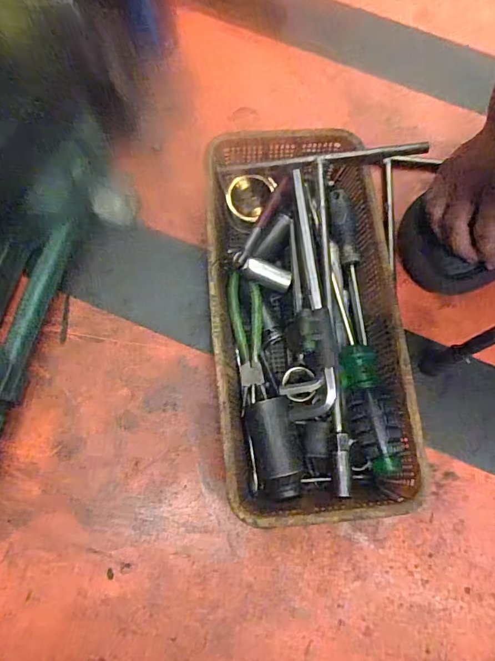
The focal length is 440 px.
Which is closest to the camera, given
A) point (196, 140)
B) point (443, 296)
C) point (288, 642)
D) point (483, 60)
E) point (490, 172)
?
point (288, 642)

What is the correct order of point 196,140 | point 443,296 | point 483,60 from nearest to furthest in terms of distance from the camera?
point 443,296
point 196,140
point 483,60

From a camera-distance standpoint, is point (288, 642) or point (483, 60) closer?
point (288, 642)

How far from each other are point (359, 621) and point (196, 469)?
7.20 inches

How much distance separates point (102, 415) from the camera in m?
0.41

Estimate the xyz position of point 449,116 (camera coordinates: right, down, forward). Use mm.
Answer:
(239, -253, 526)

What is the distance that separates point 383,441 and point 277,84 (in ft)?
1.42

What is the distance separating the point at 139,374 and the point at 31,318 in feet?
0.35

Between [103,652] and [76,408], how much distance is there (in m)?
0.20

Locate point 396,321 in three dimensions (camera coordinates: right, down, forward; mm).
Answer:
(127, -7, 380)

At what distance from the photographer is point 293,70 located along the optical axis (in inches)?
21.34

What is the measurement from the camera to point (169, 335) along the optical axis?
0.44 m

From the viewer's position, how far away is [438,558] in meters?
0.39

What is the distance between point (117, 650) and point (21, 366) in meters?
0.24

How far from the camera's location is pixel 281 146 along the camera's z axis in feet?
1.44

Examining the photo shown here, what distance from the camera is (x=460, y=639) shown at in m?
0.36

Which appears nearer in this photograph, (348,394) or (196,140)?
(348,394)

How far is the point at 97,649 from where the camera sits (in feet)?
1.16

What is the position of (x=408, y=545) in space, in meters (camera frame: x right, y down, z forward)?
(0.140, 0.187, 0.387)

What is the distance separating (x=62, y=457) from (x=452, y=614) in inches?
14.11

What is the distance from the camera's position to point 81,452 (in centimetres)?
39.7

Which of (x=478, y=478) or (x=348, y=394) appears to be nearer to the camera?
(x=348, y=394)

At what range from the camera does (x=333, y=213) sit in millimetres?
429
